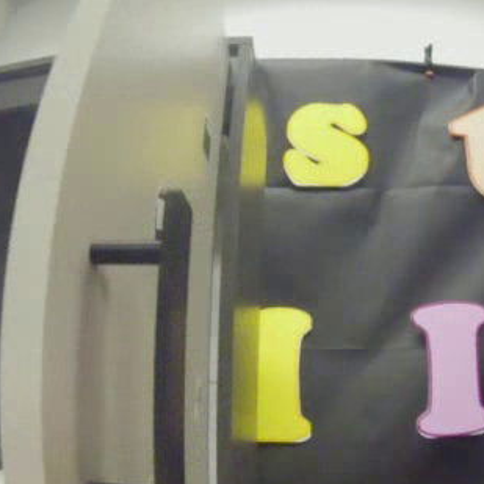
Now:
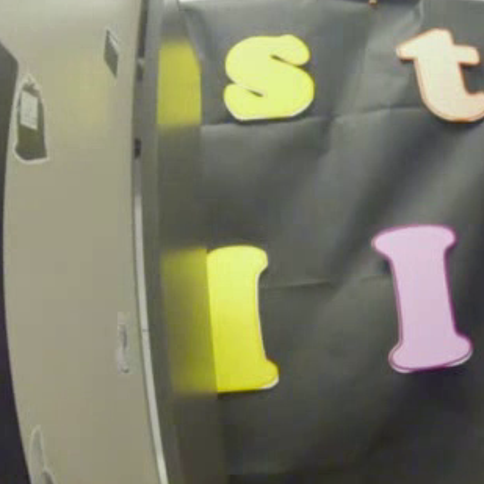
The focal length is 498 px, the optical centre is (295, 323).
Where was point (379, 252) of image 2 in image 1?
[417, 325]
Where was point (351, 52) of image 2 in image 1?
[406, 125]
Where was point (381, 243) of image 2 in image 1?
[419, 316]
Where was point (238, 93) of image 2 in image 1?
[297, 158]
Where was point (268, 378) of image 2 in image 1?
[302, 432]
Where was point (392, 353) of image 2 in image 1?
[420, 419]
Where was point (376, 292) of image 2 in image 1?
[410, 361]
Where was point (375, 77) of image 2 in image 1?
[426, 152]
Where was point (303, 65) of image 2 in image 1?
[359, 135]
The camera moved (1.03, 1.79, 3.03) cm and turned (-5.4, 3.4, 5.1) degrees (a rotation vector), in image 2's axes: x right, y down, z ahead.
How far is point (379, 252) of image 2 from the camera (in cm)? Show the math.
Same point in image 1: (417, 325)
Lens distortion: too large to triangulate
Estimated depth ≈ 40.3 cm
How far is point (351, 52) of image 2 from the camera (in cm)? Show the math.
Same point in image 1: (406, 125)
Lens distortion: too large to triangulate
Estimated depth ≈ 41.5 cm
